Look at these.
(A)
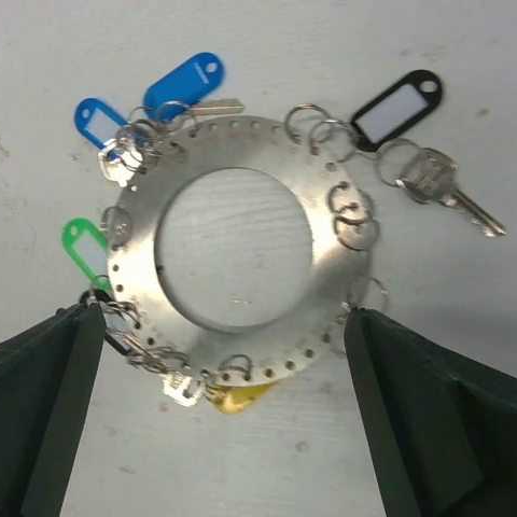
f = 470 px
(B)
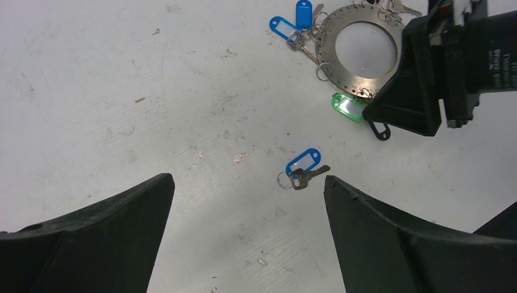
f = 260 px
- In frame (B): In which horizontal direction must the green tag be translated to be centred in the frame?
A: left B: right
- A
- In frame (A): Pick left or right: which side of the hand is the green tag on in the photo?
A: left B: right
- A
